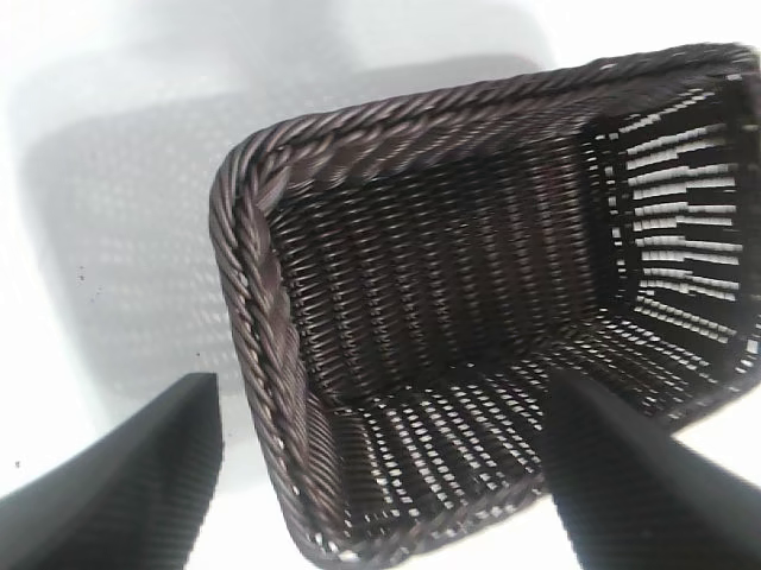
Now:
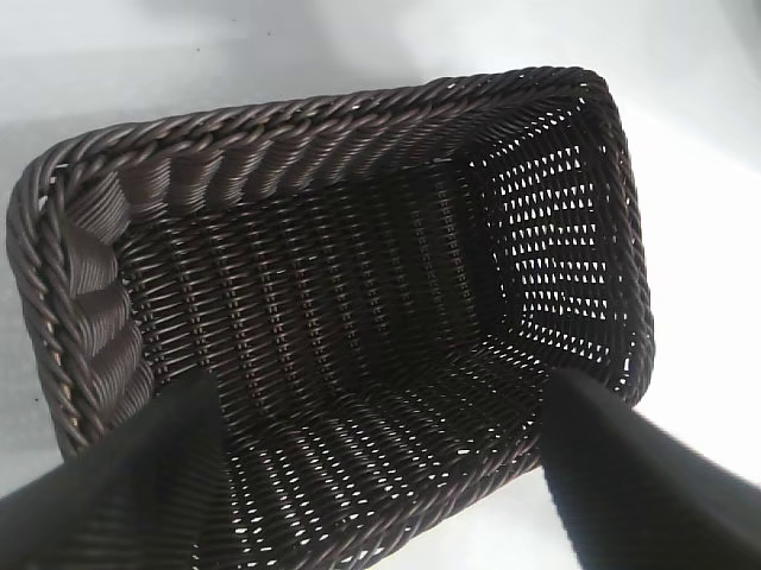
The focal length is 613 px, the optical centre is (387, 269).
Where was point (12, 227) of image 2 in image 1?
[214, 212]
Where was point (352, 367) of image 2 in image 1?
[473, 336]
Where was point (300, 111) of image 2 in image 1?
[461, 97]
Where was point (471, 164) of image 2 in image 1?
[599, 137]
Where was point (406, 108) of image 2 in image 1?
[560, 91]
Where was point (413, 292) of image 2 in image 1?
[532, 266]
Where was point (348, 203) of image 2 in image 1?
[475, 178]
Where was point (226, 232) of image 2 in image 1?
[362, 206]
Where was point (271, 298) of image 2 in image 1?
[401, 270]
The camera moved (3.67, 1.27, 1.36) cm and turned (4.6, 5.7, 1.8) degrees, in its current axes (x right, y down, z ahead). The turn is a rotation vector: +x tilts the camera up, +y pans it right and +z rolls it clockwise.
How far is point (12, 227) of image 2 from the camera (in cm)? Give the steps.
In image 1: (214, 212)
Lens distortion: small
Corrected for the turn = (214, 212) rotated by (-4.6, -5.7, -1.8) degrees = (146, 267)
Shift in x = 146 - 12 = 134 px
Pixels from centre = 146 - 387 = -241 px
Depth = (focal length * move right - pixels from centre * move ahead) / shift = (613 * 3.67 - (-241) * 1.36) / 134 = (2249.71 - (-327.76)) / 134 = 2577.47 / 134 = 19.2 cm
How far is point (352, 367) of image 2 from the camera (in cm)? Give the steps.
In image 1: (473, 336)
Lens distortion: small
Corrected for the turn = (473, 336) rotated by (-4.6, -5.7, -1.8) degrees = (415, 384)
Shift in x = 415 - 352 = 63 px
Pixels from centre = 415 - 387 = 28 px
Depth = (focal length * move right - pixels from centre * move ahead) / shift = (613 * 3.67 - 28 * 1.36) / 63 = (2249.71 - 38.08) / 63 = 2211.63 / 63 = 35.1 cm
